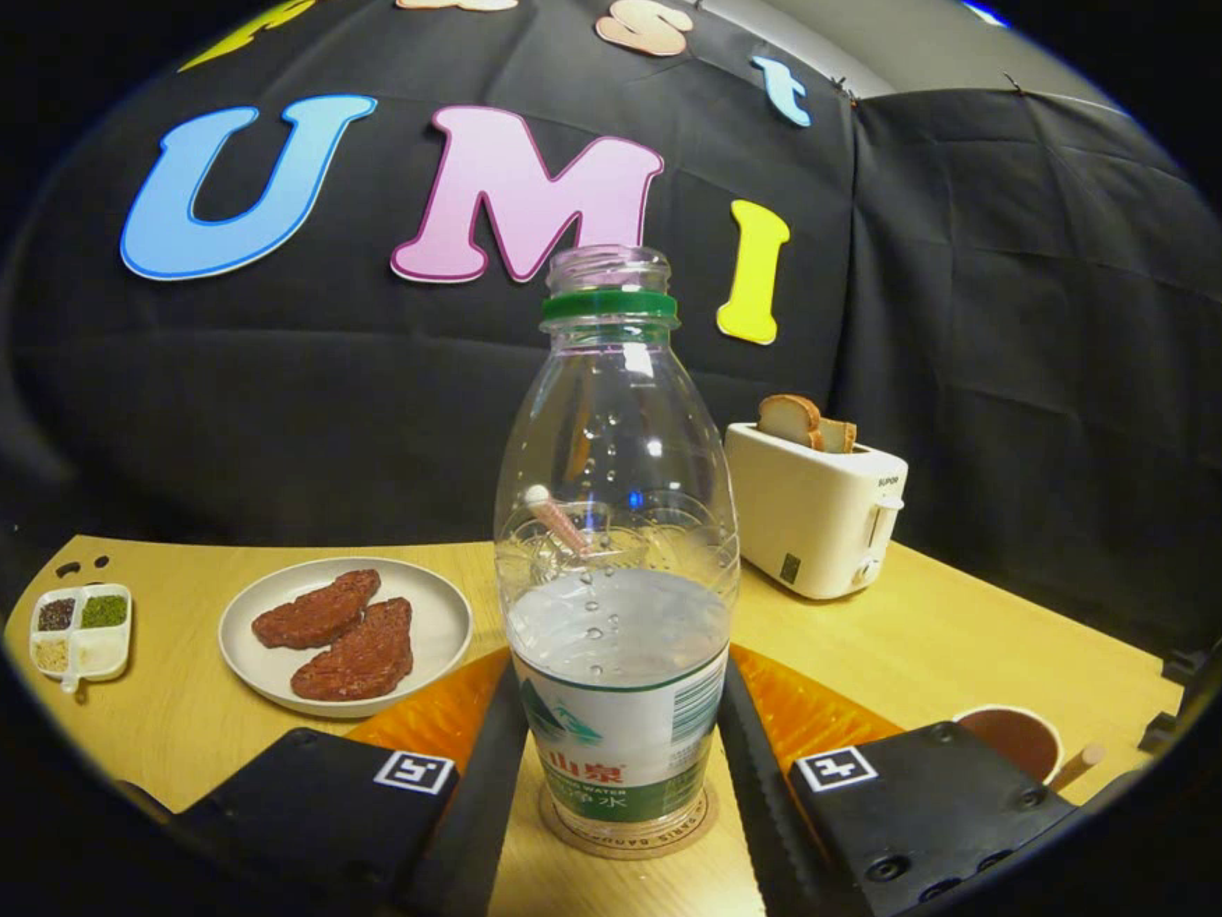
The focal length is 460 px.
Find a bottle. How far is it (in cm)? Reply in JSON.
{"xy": [614, 507], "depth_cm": 9.4}
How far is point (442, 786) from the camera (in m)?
0.060
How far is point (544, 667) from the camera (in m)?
0.098
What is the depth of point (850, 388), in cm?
96.6
